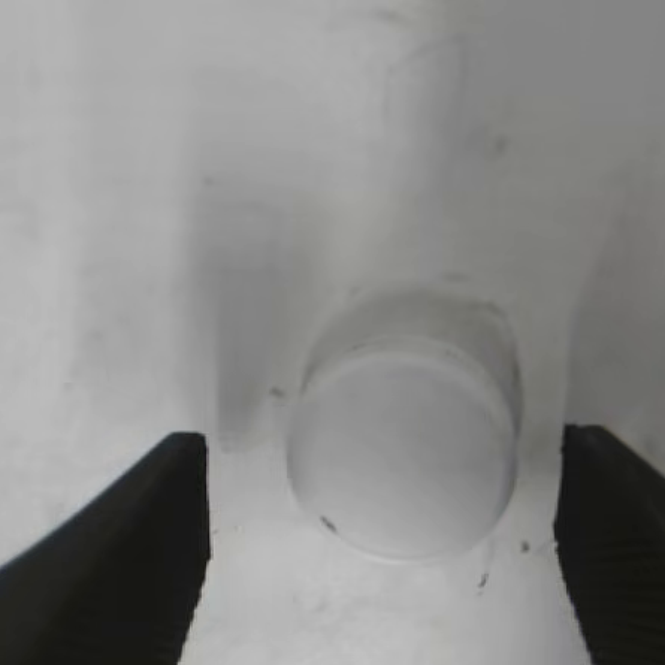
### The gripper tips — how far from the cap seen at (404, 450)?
0.7 cm

